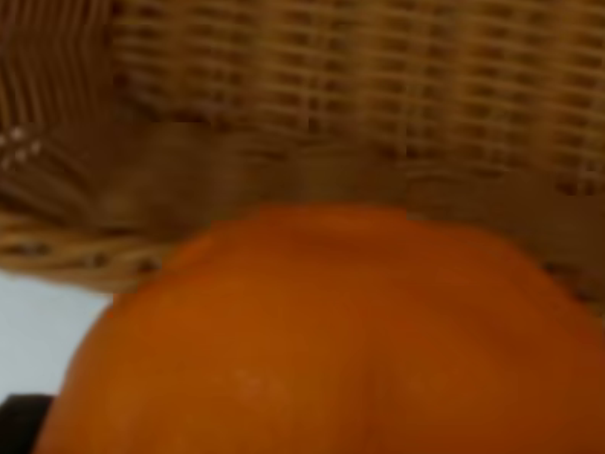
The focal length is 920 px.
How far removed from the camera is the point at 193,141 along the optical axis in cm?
23.3

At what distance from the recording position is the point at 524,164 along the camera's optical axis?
0.800 ft

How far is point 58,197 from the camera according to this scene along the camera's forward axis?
197 millimetres

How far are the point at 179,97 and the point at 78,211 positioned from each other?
0.06 metres

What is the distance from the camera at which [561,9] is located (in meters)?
0.24

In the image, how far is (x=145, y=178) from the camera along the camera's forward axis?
213 mm

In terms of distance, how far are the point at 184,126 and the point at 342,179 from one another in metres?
0.04

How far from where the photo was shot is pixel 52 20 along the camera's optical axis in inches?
8.61

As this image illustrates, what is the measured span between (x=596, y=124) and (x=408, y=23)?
56mm

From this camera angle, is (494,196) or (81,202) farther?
(494,196)

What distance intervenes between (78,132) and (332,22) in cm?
7.2

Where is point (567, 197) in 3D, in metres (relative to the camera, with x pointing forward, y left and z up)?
(0.241, -0.069, 0.008)

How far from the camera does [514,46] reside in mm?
241

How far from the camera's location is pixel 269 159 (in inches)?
9.08

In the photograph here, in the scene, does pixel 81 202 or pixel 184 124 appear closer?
pixel 81 202

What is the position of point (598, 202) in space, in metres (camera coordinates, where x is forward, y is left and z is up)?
(0.241, -0.077, 0.006)

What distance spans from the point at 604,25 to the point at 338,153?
77mm

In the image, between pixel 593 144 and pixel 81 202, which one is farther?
pixel 593 144

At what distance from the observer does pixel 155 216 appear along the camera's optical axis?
19.8 centimetres

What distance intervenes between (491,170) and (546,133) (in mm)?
17

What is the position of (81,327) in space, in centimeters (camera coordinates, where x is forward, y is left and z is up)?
(26.2, 6.2, -2.8)
